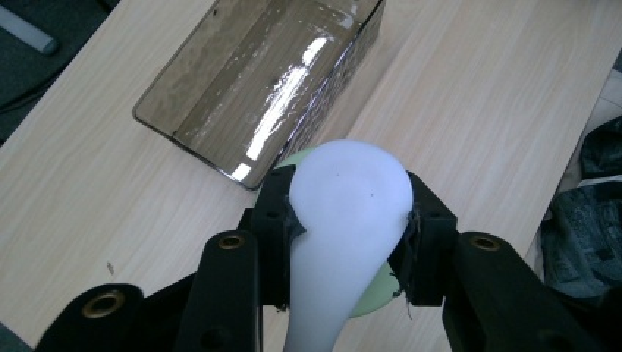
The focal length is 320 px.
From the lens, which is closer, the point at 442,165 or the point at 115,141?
the point at 442,165

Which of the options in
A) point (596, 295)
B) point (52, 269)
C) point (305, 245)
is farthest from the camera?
point (52, 269)

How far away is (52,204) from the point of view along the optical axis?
1.246ft

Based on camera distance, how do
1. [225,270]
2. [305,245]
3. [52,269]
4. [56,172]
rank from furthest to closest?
[56,172] > [52,269] > [305,245] > [225,270]

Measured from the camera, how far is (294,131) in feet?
0.992

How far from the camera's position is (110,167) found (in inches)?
15.16

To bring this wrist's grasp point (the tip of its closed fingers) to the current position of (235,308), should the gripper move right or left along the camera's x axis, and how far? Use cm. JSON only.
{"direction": "left", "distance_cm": 2.2}

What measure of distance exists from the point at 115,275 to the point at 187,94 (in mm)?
220

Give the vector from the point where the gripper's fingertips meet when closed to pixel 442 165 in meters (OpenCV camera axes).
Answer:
(0.139, -0.020, 0.246)

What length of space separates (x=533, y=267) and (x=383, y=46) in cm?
30.9

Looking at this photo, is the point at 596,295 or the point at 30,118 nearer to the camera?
the point at 596,295

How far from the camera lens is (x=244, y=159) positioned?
377mm

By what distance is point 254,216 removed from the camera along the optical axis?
3.13 inches

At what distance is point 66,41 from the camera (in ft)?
3.819

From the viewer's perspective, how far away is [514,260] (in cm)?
6.5

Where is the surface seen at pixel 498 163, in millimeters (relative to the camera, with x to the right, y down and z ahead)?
(210, -14, 355)

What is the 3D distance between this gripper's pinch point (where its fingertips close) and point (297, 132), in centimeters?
20.2

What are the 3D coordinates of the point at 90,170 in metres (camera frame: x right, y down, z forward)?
(-0.270, -0.007, 0.386)

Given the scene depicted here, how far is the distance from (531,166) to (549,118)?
64mm

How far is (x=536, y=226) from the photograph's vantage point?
33.9cm

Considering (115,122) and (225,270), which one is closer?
(225,270)

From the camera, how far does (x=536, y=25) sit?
39.1 centimetres

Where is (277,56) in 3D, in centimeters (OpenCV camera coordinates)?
(-4.2, -15.2, 40.2)

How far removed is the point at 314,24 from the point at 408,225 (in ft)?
1.266

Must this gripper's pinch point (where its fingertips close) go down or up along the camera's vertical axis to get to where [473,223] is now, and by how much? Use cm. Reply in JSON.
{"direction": "down", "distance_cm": 4.4}

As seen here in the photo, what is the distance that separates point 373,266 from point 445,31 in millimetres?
404

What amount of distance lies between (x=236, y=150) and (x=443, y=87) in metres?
0.258
